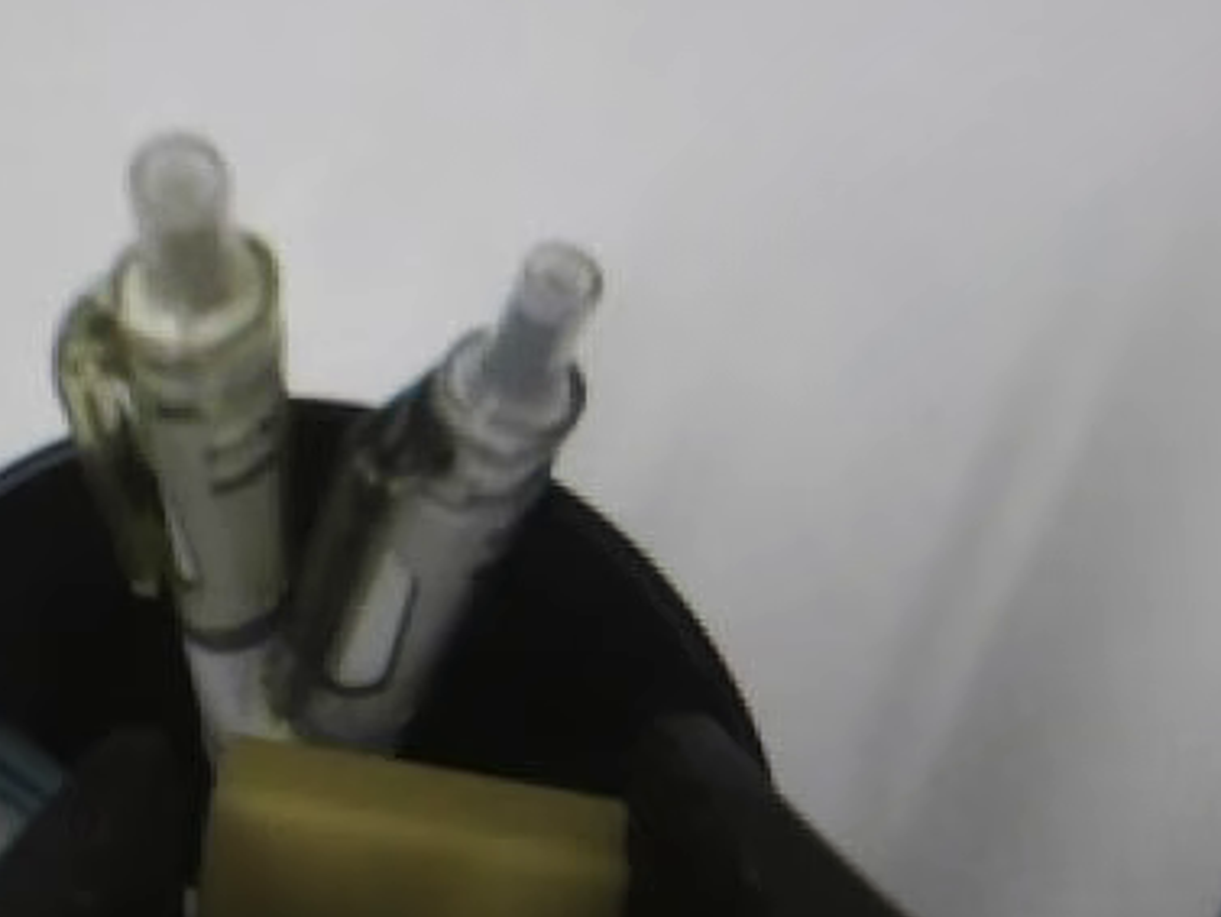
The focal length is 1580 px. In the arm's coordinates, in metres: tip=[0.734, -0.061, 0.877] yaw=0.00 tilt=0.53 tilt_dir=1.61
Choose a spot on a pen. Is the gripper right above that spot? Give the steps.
Pen: pixel (445, 468)
Spot straight below the gripper: (411, 855)
Offset right in the picture ≈ 0.002 m
Offset up in the picture ≈ 0.027 m
Picture right, in the arm's axes = (cos(yaw), sin(yaw)) = (cos(0.00), sin(0.00)) = (1.000, 0.000)
Picture up, in the arm's axes = (-sin(yaw), cos(yaw)) = (0.000, 1.000)
Move = offset right × picture right + offset up × picture up = 0.002 × (1.000, 0.000) + 0.027 × (0.000, 1.000) = (0.002, 0.027) m
New position = tip + move = (0.734, -0.061) + (0.002, 0.027) = (0.736, -0.034) m
Length of the move = √(0.002² + 0.027²) = 0.027 m
Lined up (within 0.02 m)? 0.027 ≥ 0.02, so no
